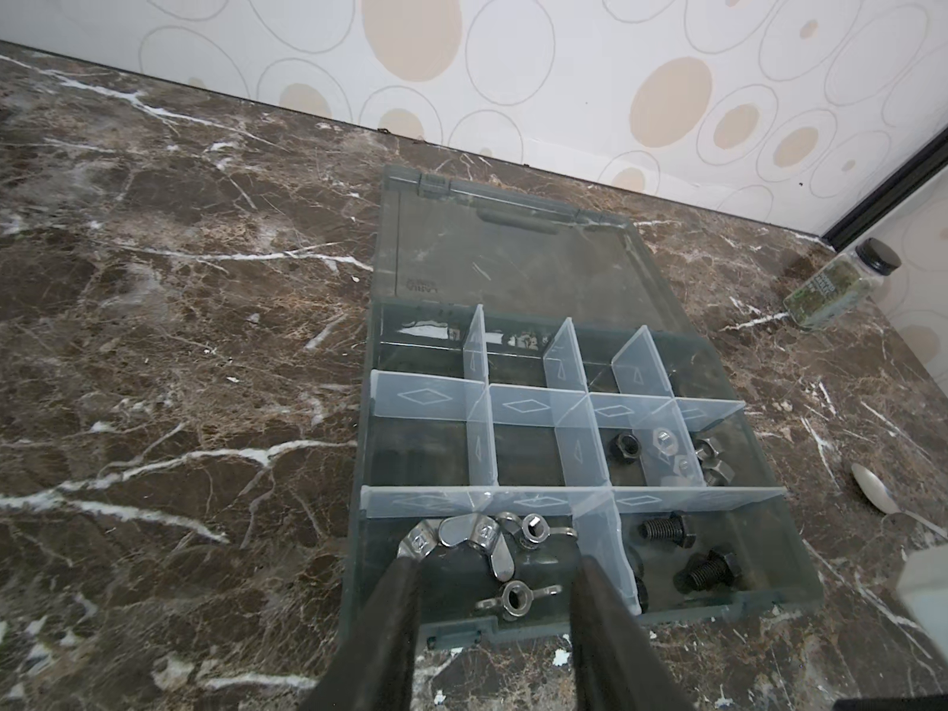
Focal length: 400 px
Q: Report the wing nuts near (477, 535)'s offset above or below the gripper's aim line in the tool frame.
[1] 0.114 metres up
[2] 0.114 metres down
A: 2
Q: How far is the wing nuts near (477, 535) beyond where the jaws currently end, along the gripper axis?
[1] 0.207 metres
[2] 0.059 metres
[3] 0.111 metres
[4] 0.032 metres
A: 3
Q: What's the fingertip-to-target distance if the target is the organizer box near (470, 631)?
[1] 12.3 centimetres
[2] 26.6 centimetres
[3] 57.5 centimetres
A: 1
